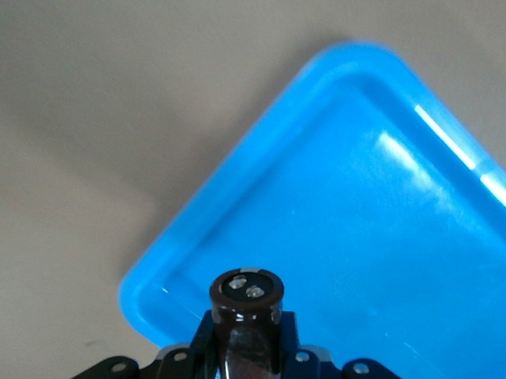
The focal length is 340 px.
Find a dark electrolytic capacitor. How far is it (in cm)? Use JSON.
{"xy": [245, 296], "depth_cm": 13.2}
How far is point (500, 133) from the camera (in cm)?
22.1
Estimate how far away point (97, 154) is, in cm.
25.0
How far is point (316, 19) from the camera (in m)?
0.21
